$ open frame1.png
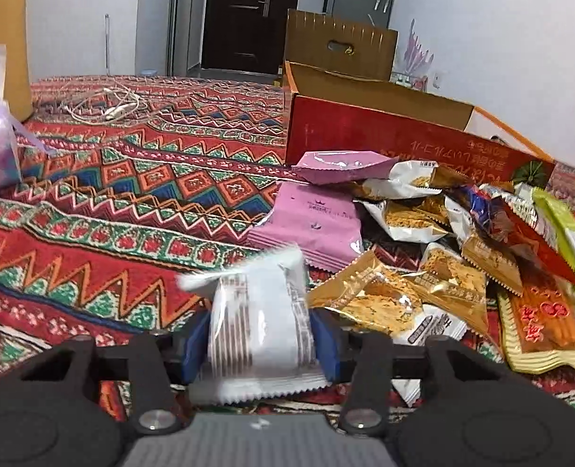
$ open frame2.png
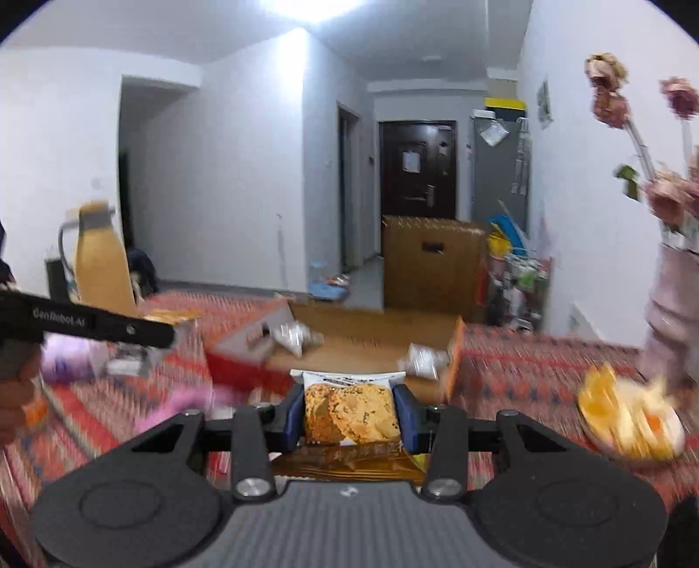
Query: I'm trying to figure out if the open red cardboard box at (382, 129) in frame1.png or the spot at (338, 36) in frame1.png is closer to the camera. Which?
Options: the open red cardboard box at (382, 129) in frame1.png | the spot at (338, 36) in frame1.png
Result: the open red cardboard box at (382, 129) in frame1.png
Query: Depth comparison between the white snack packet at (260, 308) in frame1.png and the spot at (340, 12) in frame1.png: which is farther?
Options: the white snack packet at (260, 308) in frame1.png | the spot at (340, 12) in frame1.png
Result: the spot at (340, 12) in frame1.png
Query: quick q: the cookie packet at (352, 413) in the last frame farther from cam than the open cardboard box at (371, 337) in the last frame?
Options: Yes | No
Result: No
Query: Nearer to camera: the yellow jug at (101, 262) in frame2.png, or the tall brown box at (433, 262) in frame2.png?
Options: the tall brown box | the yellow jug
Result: the yellow jug
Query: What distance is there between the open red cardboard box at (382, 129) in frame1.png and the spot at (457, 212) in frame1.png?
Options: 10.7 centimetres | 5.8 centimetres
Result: 10.7 centimetres
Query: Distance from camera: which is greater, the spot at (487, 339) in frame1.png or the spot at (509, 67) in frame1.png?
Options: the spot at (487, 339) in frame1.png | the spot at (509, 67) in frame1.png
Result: the spot at (509, 67) in frame1.png
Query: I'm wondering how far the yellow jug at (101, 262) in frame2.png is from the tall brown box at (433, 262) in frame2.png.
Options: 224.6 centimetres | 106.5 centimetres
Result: 106.5 centimetres
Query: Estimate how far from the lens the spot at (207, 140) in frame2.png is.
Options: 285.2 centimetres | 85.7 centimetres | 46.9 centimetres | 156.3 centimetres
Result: 285.2 centimetres
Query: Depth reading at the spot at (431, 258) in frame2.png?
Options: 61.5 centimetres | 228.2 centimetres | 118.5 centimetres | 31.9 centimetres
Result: 118.5 centimetres
